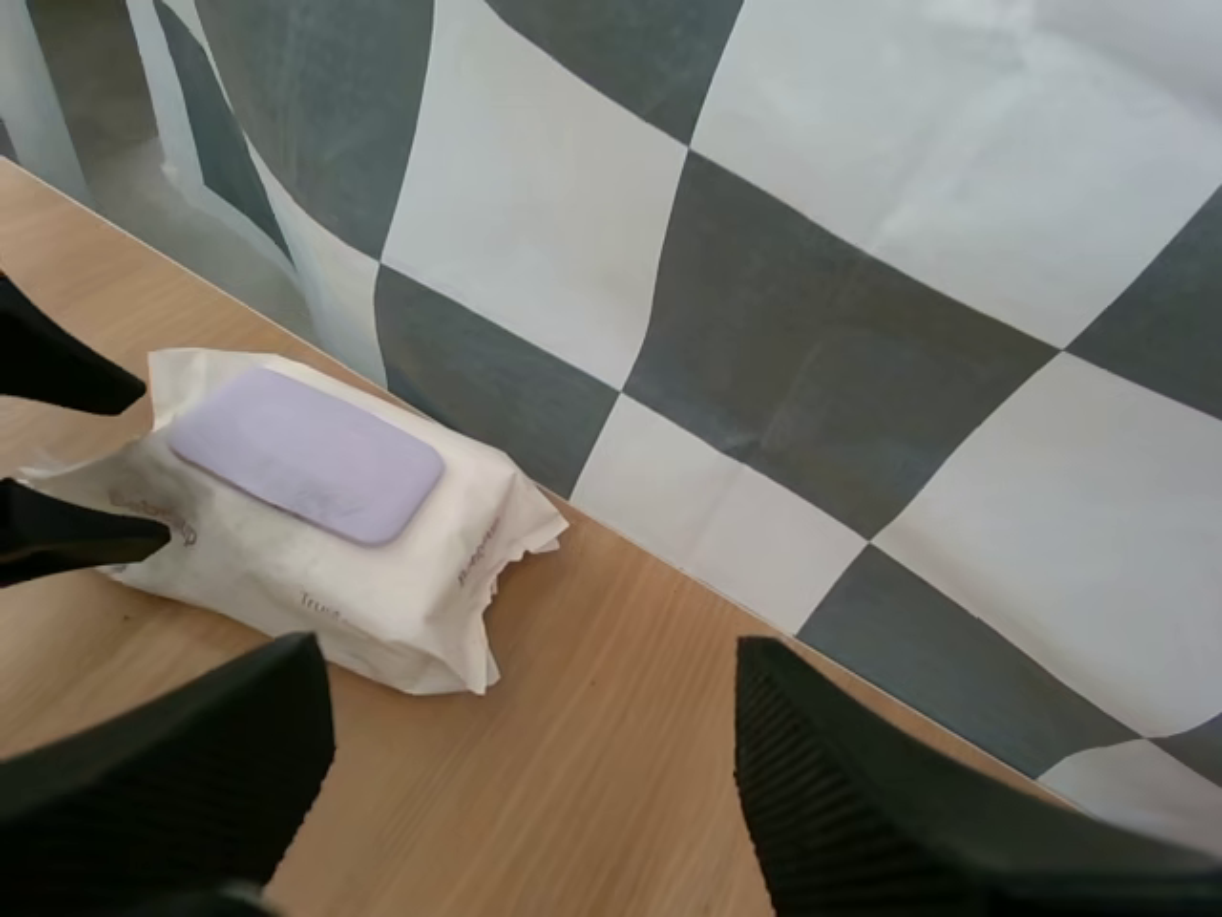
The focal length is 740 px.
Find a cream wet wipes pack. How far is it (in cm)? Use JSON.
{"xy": [396, 606], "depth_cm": 31.7}
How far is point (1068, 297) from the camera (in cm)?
25.1
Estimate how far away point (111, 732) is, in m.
0.08
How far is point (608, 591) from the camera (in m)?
0.42
